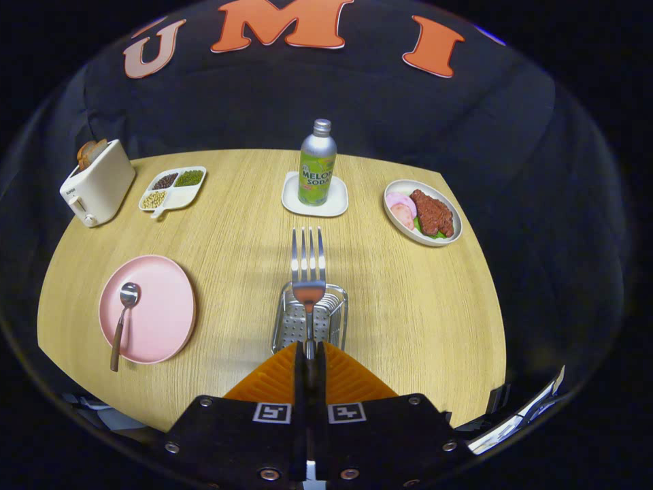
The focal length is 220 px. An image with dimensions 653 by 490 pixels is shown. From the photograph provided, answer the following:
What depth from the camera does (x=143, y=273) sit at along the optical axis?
292 millimetres

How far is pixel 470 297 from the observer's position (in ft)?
1.195

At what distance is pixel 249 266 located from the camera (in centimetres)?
35.2

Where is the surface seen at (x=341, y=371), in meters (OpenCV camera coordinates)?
(0.009, 0.074, 0.097)

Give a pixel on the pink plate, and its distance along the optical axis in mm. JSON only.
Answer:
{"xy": [162, 313], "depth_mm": 265}

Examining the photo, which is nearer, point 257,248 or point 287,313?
point 287,313

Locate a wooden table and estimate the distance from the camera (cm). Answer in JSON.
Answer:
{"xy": [414, 320], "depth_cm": 32.4}

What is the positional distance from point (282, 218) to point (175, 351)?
1.086 feet

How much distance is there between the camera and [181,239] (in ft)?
1.192

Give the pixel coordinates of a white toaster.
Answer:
[97,184]

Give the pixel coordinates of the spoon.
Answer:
[123, 320]

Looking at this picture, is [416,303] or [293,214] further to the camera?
[293,214]

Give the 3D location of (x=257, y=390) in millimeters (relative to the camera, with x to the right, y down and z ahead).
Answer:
(-29, 74, 74)

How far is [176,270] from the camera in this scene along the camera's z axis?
29.9 centimetres

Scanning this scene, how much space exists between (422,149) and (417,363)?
2.231 feet

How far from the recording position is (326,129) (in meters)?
0.307

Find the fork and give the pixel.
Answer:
(307, 272)

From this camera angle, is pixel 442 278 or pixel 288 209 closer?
pixel 442 278

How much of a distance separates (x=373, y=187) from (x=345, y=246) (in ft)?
0.721

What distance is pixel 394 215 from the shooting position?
43.7cm

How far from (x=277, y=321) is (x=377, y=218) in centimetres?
30.6

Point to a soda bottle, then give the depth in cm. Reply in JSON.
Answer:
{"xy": [317, 167], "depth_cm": 35.6}

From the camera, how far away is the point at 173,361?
229 mm
